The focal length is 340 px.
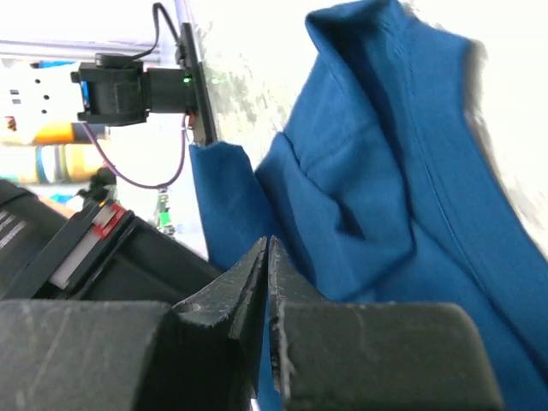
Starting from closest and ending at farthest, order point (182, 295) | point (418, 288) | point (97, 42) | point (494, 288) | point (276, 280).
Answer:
point (276, 280), point (494, 288), point (418, 288), point (182, 295), point (97, 42)

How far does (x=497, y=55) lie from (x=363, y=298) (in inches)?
5.01

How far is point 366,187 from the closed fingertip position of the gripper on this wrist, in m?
0.057

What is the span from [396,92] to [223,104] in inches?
11.12

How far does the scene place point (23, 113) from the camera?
385mm

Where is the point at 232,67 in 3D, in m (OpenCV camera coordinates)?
(-0.051, -0.144, 0.353)

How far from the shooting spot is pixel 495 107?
116mm

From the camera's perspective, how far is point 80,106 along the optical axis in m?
0.408

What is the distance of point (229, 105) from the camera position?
377 millimetres

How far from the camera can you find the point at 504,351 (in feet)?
0.373

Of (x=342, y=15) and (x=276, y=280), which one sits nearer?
(x=276, y=280)

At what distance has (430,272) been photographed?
142 millimetres

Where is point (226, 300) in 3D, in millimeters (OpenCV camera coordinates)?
(-13, 23, 81)

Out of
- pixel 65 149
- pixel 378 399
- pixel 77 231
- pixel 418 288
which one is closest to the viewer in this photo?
pixel 378 399

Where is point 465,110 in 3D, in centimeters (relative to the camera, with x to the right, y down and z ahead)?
(7.0, -3.5, 12.6)

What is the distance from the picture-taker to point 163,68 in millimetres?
465

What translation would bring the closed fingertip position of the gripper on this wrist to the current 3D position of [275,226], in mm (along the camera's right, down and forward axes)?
(1, -2, 89)

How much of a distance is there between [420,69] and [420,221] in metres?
0.063

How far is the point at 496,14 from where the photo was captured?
11.3 cm

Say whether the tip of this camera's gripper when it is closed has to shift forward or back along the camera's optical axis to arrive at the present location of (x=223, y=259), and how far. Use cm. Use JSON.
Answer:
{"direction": "forward", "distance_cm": 7.3}

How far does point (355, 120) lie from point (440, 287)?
0.079 m

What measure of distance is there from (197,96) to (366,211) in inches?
14.59

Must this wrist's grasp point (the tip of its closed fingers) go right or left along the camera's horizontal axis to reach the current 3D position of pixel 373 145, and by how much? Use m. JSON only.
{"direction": "right", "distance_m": 0.047}

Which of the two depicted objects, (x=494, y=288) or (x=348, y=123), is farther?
(x=348, y=123)

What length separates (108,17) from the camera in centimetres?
67.0

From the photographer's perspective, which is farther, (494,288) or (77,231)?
(77,231)

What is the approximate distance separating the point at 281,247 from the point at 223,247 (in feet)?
0.335
